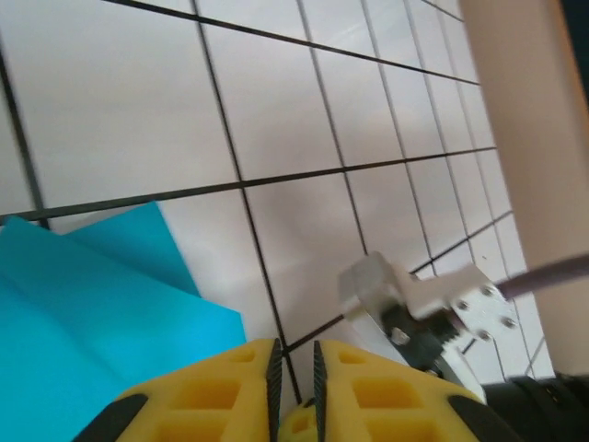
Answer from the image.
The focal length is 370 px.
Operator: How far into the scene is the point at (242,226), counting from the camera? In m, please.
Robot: About 0.207 m.
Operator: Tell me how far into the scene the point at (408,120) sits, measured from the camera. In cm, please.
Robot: Roughly 37.0 cm from the viewpoint.
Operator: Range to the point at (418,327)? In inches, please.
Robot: I'd estimate 5.1 in.
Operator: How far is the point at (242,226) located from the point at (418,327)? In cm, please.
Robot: Roughly 11.2 cm in a straight line.
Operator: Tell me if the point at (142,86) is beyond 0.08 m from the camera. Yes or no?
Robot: Yes.
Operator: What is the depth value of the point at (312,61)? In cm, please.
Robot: It's about 27.7 cm away.
